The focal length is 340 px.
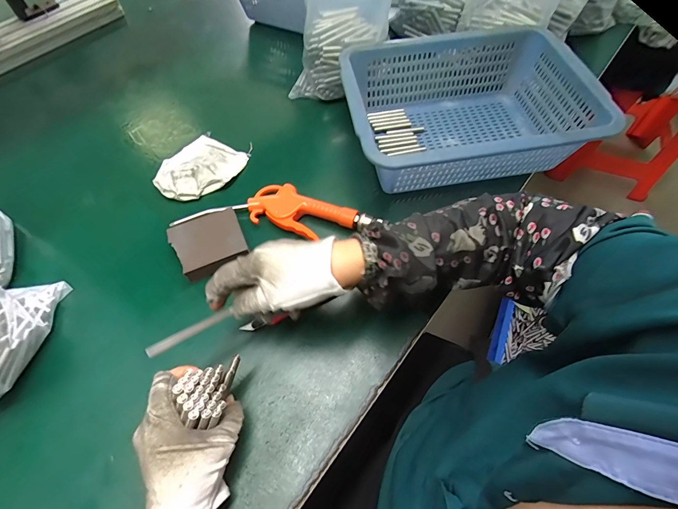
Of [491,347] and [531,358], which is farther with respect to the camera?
[491,347]

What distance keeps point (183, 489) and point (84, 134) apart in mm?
588

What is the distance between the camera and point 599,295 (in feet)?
0.729

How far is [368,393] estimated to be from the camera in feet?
1.097

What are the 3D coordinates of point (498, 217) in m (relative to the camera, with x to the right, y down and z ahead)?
(0.135, -0.032, 0.289)

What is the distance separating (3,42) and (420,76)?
0.798 metres

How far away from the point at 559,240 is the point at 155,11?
0.905m

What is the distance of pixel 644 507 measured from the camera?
0.153m

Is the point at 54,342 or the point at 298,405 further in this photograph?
the point at 54,342

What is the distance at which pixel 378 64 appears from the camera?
0.485 metres

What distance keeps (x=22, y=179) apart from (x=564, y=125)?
806mm

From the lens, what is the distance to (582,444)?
0.170 metres

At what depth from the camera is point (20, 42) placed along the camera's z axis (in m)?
0.655

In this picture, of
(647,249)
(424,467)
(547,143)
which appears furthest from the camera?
(547,143)

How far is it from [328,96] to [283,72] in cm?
13.9

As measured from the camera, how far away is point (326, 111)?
0.565 metres

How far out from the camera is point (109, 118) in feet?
1.945

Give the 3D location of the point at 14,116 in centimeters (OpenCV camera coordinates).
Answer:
(-62.0, -26.4, 65.0)

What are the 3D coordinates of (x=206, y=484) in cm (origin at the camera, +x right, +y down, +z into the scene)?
(-10.3, 17.8, 26.3)

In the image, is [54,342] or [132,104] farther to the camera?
[132,104]

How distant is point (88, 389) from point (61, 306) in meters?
0.114

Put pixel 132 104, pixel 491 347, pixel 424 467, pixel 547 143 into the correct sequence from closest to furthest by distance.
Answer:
pixel 424 467, pixel 547 143, pixel 132 104, pixel 491 347

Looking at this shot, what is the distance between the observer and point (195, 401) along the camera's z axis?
0.892ft
